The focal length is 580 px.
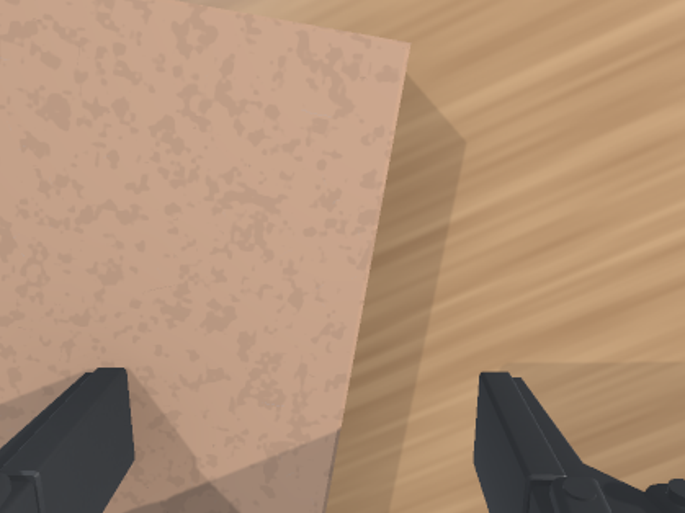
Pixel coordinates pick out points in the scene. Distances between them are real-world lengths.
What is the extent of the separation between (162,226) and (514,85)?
0.096 meters

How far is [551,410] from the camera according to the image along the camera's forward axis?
17.2cm

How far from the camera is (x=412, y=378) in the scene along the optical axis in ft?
0.562

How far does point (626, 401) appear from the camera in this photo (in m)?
0.170

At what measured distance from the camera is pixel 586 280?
0.531 feet

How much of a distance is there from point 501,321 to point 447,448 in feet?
0.142

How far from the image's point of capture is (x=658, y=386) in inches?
6.63

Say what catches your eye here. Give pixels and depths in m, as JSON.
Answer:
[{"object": "box", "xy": [110, 244], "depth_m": 0.117}]

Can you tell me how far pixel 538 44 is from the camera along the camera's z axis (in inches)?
5.81

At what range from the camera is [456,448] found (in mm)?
176

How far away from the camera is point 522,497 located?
0.292ft

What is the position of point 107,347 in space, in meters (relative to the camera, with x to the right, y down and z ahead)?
(-0.048, 0.019, 0.122)

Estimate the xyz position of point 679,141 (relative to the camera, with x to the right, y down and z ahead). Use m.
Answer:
(0.090, -0.031, 0.152)
